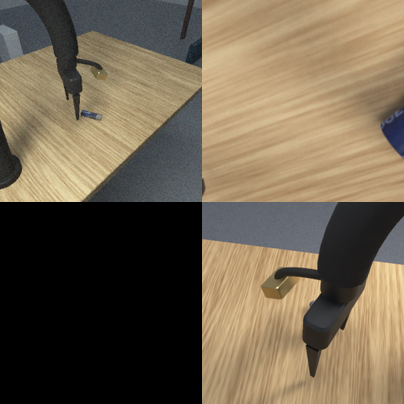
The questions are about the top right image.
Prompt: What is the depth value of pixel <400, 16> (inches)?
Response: About 4.4 inches.

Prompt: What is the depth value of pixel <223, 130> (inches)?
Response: About 5.5 inches.

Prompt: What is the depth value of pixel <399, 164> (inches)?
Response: About 5.6 inches.

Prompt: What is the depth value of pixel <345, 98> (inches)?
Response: About 5.1 inches.

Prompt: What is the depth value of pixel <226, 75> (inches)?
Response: About 5.1 inches.

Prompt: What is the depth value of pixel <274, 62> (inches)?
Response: About 4.9 inches.

